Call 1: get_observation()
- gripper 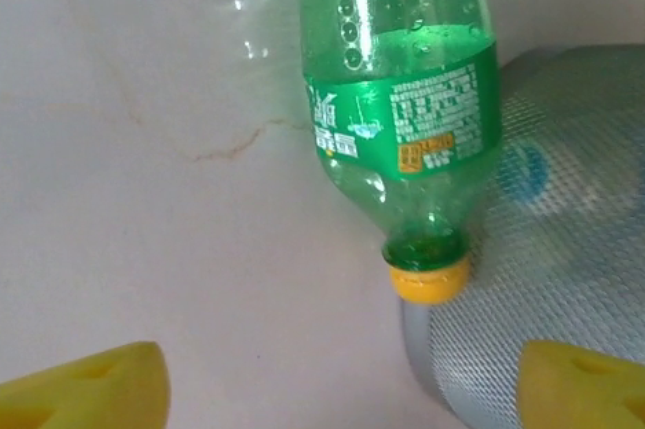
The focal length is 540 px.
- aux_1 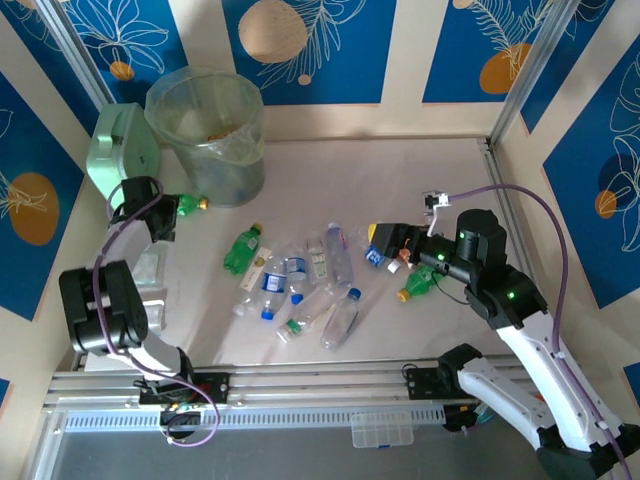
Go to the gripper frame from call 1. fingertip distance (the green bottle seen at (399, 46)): 0.087 meters
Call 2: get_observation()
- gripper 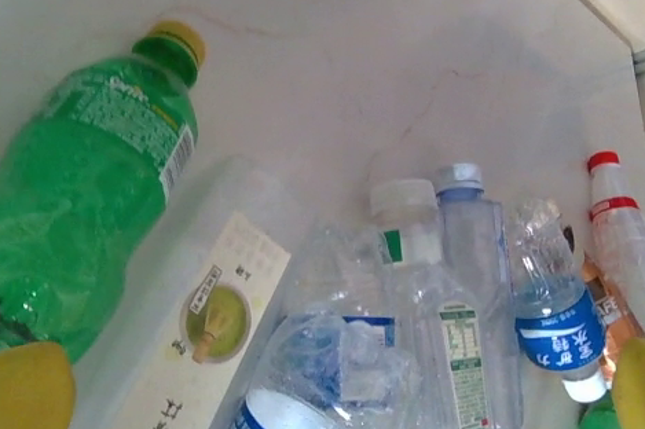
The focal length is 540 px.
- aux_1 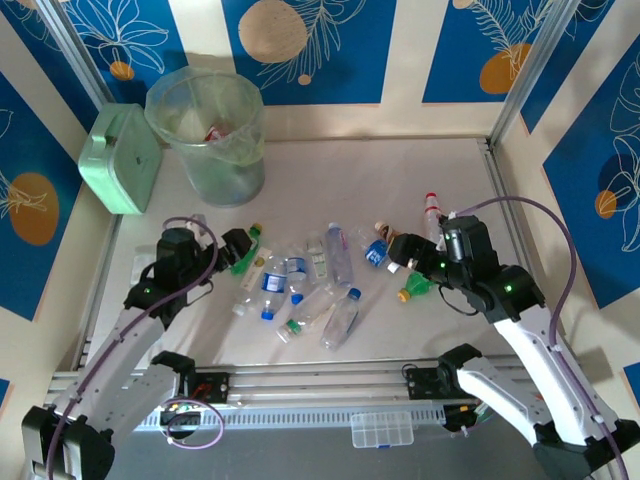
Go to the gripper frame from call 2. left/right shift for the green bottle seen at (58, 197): Left: 0.090 meters
